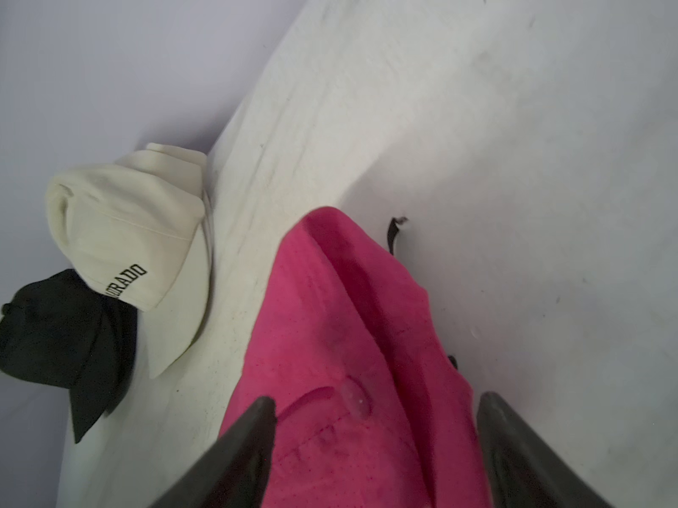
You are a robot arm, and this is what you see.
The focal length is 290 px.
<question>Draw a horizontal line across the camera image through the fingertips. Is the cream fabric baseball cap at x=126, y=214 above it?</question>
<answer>Yes.</answer>
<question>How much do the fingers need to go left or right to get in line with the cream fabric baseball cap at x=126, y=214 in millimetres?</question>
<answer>256 mm to the left.</answer>
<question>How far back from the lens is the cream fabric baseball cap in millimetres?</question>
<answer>~291 mm.</answer>
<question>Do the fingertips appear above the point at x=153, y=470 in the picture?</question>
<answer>Yes.</answer>
